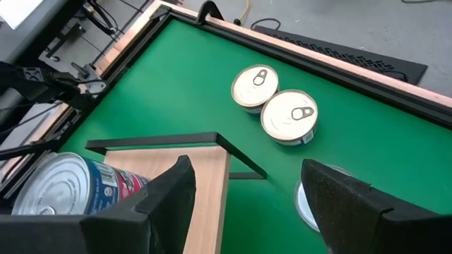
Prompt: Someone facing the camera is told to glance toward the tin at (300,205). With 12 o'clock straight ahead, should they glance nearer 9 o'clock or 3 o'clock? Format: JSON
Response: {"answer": "9 o'clock"}

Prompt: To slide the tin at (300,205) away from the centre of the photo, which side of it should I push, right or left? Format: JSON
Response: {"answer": "left"}

